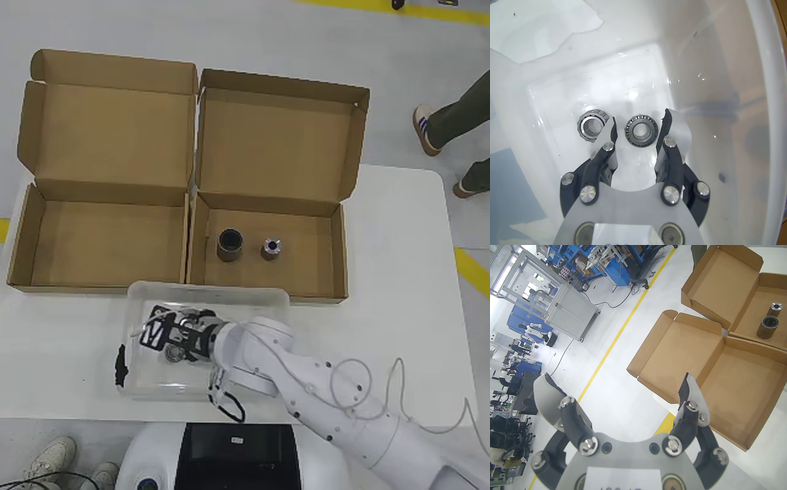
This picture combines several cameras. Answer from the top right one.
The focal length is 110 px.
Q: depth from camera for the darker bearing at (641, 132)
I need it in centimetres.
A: roughly 13.2 centimetres
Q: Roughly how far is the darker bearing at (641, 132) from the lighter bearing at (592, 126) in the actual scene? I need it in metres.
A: roughly 0.059 metres
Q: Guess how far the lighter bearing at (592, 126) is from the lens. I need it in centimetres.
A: roughly 13.2 centimetres
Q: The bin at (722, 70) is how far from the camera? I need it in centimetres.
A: roughly 6.6 centimetres
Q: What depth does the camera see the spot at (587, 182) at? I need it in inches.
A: roughly 2.5 inches
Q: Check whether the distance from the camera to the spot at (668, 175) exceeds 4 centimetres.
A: yes
